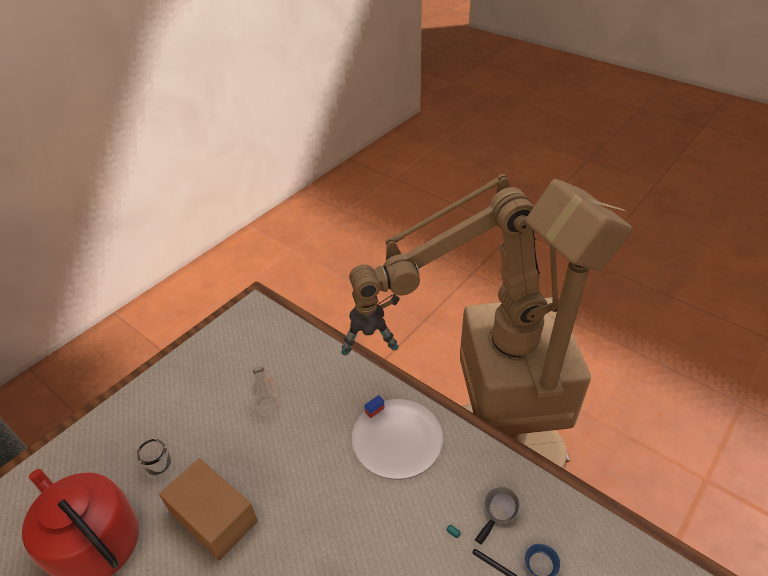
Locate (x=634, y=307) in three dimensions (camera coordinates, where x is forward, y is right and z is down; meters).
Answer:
(3.317, 1.375, 0.107)

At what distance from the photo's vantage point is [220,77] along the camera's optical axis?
329.6 cm

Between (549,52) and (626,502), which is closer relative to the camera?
(626,502)

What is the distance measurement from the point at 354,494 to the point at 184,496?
466 millimetres

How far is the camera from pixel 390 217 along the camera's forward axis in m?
3.963

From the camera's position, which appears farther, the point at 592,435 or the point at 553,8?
the point at 553,8

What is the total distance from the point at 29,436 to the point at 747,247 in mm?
4053

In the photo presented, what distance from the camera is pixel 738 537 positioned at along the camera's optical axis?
2.398m

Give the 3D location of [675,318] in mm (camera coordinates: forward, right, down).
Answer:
(3250, 1568, 164)

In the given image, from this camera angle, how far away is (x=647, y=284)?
3444 millimetres

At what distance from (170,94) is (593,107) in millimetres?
3401

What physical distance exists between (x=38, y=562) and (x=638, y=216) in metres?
3.649

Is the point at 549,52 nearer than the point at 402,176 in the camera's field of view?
No

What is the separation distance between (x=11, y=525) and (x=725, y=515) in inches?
101.16

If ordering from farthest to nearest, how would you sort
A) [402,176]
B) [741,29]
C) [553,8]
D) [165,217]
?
[553,8], [741,29], [402,176], [165,217]

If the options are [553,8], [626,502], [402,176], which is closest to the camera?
[626,502]

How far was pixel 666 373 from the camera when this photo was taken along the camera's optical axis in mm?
2988

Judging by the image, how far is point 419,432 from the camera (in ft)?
6.144

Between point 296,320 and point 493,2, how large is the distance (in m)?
4.924

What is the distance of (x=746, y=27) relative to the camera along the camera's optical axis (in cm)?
470.7

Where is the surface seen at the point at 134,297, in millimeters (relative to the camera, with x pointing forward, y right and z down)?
(3477, -1436, 55)

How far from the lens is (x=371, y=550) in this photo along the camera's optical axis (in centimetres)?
161.5

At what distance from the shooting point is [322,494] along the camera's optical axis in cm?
173.4
